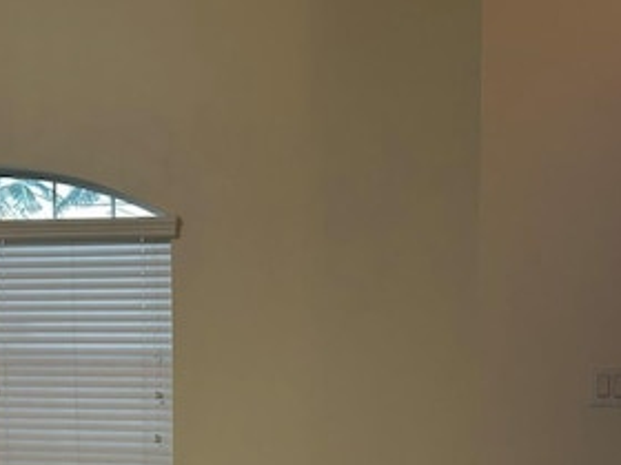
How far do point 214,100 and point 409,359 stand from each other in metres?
1.25

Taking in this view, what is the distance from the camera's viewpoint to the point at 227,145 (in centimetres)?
353

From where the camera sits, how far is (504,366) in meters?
2.69

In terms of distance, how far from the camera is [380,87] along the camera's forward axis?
3450 millimetres

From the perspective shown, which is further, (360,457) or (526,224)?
(360,457)

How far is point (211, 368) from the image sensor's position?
11.4ft

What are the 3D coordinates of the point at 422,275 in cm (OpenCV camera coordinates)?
(41, 17, 336)

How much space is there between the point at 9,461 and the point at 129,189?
1.27 meters

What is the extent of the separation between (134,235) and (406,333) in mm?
1149

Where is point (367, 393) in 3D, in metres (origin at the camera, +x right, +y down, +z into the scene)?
(0.21, 0.61, 3.37)

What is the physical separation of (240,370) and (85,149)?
1.10 metres

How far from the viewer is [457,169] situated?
3.37 metres

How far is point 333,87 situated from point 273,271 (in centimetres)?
73

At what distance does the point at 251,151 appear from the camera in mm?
3516

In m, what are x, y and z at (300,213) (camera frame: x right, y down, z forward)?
(-0.04, -0.07, 3.46)

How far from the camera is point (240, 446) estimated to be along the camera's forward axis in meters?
3.44

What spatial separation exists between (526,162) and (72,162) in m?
1.86

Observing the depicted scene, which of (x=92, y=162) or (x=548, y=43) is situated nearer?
(x=548, y=43)

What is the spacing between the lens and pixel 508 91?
9.01 ft

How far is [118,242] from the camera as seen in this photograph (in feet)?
11.9

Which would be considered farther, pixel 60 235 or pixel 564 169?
pixel 60 235
